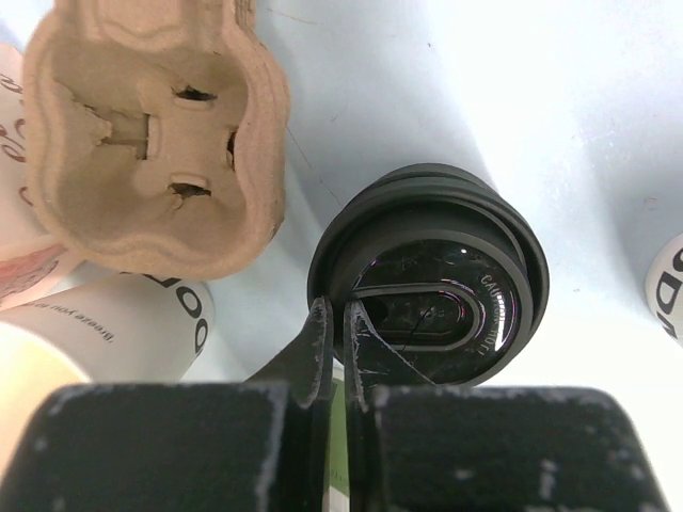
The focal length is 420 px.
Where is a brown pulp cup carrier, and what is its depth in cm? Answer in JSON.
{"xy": [157, 98], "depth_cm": 19.5}
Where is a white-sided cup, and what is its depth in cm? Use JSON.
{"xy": [126, 328], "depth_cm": 17.4}
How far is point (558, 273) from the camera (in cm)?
21.6
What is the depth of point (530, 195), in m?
0.21
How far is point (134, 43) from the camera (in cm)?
15.4
